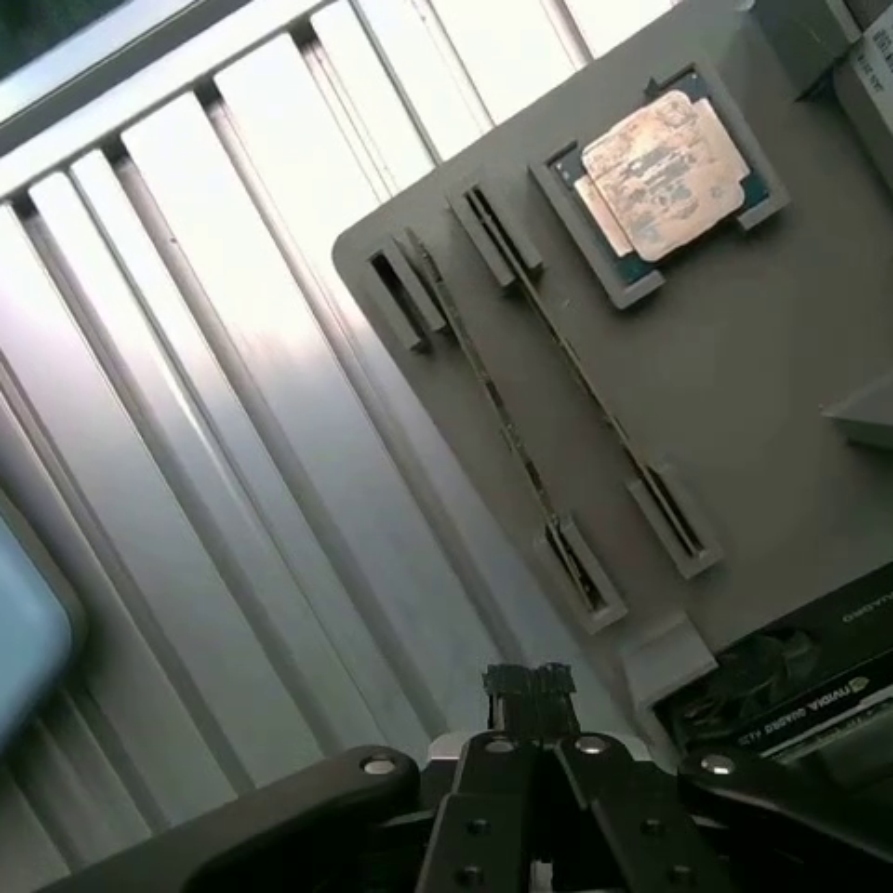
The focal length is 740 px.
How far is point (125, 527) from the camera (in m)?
0.28
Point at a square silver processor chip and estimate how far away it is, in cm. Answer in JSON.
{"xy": [666, 168], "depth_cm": 23.1}
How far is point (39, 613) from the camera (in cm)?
24.8
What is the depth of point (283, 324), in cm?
26.8
